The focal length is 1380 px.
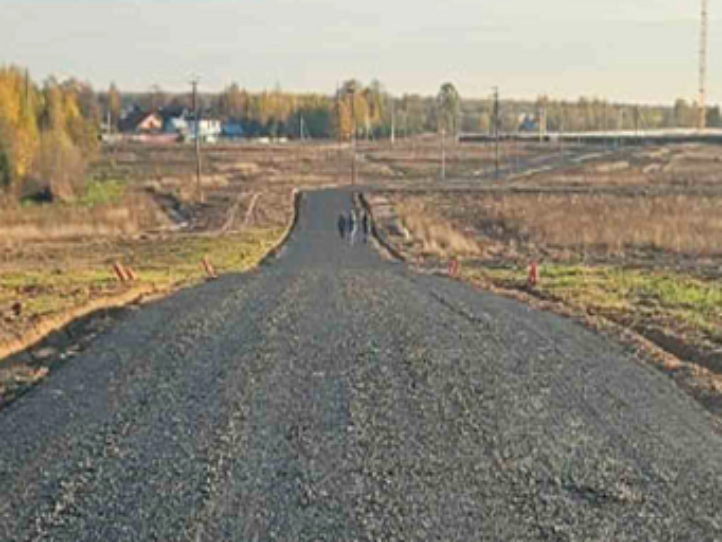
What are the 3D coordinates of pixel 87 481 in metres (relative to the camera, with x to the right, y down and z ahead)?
(-2.32, 1.80, 12.01)

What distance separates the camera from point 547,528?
10341 millimetres

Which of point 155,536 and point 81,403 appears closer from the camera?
point 155,536

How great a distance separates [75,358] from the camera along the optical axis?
2037 centimetres

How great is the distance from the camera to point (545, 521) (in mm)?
10521

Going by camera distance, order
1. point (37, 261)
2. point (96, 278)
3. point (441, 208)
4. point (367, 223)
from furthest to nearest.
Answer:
point (441, 208), point (367, 223), point (37, 261), point (96, 278)

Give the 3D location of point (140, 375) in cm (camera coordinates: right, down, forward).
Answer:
(-279, 134, 1792)

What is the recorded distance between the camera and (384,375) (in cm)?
1781

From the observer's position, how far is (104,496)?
11462 mm

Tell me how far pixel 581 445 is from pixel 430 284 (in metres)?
20.3

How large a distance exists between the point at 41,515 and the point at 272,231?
50.4 m

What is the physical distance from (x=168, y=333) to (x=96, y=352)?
74.9 inches

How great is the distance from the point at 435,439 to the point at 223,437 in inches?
83.0

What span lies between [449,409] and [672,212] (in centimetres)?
4742

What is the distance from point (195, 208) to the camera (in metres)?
76.5

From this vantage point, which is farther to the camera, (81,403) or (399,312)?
(399,312)

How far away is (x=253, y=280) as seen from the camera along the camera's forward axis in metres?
34.1

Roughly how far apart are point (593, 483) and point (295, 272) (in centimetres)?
2593

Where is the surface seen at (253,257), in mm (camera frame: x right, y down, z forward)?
(-3643, -460, 47637)

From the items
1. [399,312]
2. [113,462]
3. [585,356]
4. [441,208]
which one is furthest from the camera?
[441,208]

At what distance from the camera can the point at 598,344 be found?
21819 mm

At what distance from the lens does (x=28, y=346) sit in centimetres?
2318

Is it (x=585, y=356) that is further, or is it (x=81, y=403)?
(x=585, y=356)
